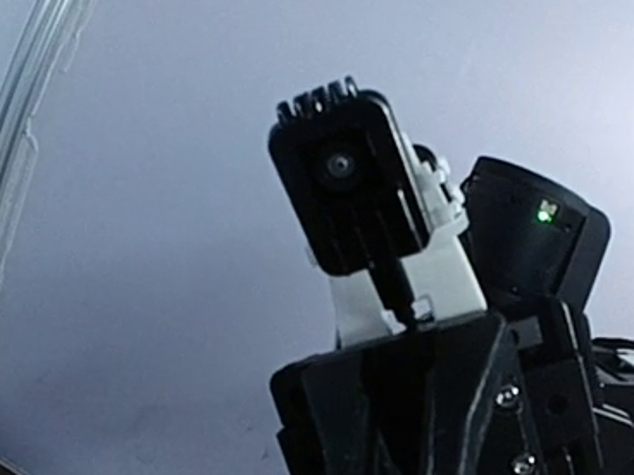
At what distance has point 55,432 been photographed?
621mm

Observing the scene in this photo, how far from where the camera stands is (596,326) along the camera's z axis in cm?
51.6

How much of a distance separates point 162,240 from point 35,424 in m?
0.286

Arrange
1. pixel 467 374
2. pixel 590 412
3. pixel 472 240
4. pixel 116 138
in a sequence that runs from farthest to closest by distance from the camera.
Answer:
pixel 116 138 > pixel 472 240 > pixel 590 412 > pixel 467 374

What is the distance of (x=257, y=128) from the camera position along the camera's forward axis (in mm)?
576

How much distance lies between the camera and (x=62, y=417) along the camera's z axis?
0.618m

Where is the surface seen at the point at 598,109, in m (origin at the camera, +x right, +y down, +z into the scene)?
(0.271, -0.133, 0.515)

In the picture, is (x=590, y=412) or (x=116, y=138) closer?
(x=590, y=412)

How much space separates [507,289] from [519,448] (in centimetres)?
10.0

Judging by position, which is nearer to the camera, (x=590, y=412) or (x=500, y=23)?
(x=590, y=412)

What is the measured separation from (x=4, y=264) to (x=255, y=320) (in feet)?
1.066

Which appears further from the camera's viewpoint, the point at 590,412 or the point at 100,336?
the point at 100,336

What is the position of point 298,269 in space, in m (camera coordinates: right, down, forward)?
(-0.018, 0.031, 0.569)

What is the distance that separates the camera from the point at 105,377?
608 mm

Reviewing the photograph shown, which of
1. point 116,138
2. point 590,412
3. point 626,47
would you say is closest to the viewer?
point 590,412

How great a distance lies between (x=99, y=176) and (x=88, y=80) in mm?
113

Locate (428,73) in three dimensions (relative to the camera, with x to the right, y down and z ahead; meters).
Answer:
(0.105, -0.162, 0.545)

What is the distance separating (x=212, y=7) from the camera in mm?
585

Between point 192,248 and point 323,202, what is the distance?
44.4cm

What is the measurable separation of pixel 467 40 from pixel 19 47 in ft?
1.602

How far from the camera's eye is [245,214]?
57.9 cm

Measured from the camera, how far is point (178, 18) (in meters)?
0.592

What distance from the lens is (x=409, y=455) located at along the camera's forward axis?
0.540 ft
